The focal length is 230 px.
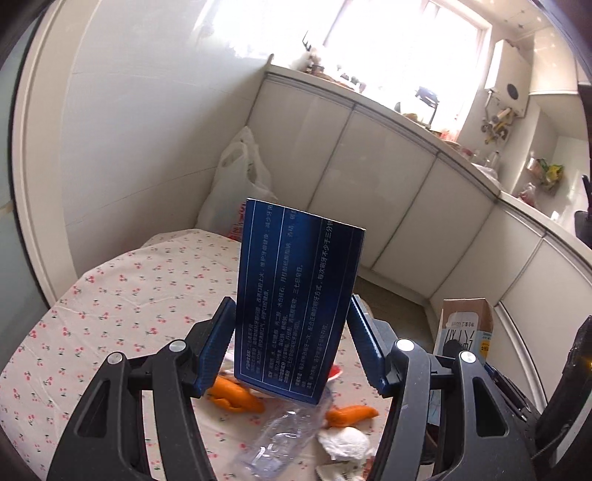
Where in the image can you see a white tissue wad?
[346, 442]

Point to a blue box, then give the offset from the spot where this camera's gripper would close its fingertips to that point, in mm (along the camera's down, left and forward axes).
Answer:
[296, 296], offset (-11, -3, -27)

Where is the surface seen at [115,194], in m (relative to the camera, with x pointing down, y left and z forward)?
(-0.120, 0.417, 0.415)

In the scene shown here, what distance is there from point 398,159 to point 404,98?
606 mm

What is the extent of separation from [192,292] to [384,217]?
0.832 metres

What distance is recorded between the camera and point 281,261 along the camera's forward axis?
104mm

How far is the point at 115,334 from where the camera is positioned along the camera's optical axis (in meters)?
0.242

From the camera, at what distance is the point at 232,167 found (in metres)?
0.773

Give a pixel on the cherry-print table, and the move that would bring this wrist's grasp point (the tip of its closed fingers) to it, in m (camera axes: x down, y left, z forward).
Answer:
(122, 307), offset (0.065, 0.270, 0.151)

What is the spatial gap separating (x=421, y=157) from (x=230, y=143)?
0.780m

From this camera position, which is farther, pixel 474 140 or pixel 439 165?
pixel 474 140

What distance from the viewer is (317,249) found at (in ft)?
0.324

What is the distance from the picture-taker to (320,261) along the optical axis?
0.099 metres

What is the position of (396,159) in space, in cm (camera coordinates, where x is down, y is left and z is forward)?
(-35.0, -42.8, 81.2)

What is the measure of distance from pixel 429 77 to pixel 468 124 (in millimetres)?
412

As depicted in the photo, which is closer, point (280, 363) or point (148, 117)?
point (280, 363)

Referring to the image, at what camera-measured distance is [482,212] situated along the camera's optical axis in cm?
78.3

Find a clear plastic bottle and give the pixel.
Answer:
(281, 440)

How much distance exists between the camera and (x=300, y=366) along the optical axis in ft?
0.358

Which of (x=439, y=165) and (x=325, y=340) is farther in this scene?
(x=439, y=165)

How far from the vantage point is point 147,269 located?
372 mm
